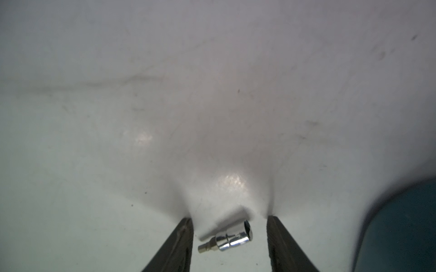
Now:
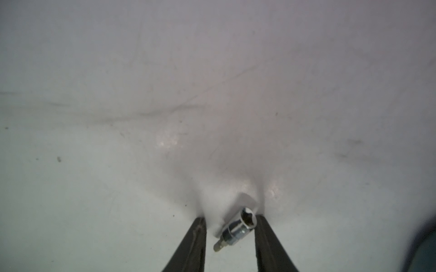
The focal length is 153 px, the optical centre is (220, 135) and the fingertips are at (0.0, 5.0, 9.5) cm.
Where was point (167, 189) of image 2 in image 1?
[123, 174]
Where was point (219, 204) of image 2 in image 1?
[182, 192]
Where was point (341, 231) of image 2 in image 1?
[303, 215]
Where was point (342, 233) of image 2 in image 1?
[305, 217]
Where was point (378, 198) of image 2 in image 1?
[335, 180]
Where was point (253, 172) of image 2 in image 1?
[217, 156]
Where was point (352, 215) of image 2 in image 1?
[313, 198]
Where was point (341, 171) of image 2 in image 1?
[302, 153]
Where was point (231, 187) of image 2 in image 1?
[194, 172]
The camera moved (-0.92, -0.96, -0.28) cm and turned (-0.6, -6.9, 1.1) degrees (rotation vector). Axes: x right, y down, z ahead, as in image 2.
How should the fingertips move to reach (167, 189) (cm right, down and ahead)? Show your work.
Match in image 1: (123, 174)
Lens distortion: small
With the camera's turn undone = (123, 174) rotated by (0.6, 6.9, -1.1) degrees = (148, 171)
Disparity in x = 148 - 167 = -19 px
Pixels from centre = 148 - 220 = -72 px
Depth = (focal length × move right - pixels from centre × move ahead) / disparity = (153 × (-0.92) - (-72) × (-0.28)) / (-19) = (-140.76 - 20.16) / (-19) = -160.92 / (-19) = 8.5 cm
Right of the camera ≈ -3.0 cm
Down from the camera ≈ 2.8 cm
Offset = (right, down, depth) - fingertips = (-3.0, 2.8, 8.5) - (0.0, 5.0, 9.5) = (-3.0, -2.2, -1.0) cm
Between the fingers? no
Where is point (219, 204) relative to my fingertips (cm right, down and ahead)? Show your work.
Match in image 1: (182, 192)
Lens distortion: small
With the camera's turn undone = (182, 192) rotated by (0.6, 6.9, -1.1) degrees = (202, 189)
Disparity in x = 202 - 219 = -17 px
Pixels from centre = 202 - 220 = -18 px
Depth = (focal length × move right - pixels from centre × move ahead) / disparity = (153 × (-0.92) - (-18) × (-0.28)) / (-17) = (-140.76 - 5.04) / (-17) = -145.8 / (-17) = 8.6 cm
Right of the camera ≈ -0.1 cm
Down from the camera ≈ 3.6 cm
Offset = (right, down, depth) - fingertips = (-0.1, 3.6, 8.6) - (0.0, 5.0, 9.5) = (-0.1, -1.4, -0.9) cm
Between the fingers? maybe
